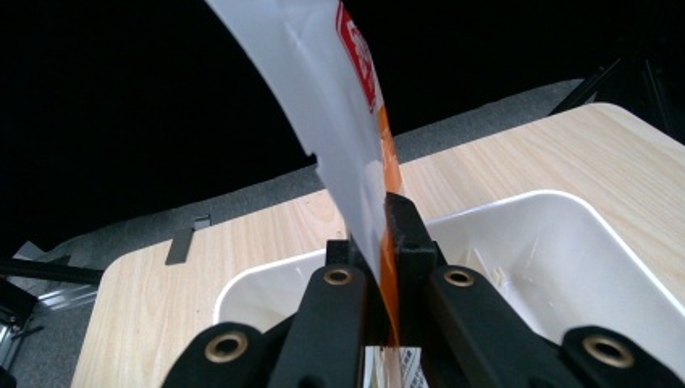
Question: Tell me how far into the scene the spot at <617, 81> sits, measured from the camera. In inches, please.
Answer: approx. 43.0 in

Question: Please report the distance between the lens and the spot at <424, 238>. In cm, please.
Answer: approx. 7.9 cm

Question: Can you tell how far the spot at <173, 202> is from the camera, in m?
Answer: approx. 1.192 m

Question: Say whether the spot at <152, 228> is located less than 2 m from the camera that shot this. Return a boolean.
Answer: true

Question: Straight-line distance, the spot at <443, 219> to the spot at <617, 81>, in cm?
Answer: approx. 123.9 cm

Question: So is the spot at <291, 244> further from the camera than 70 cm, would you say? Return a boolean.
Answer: false

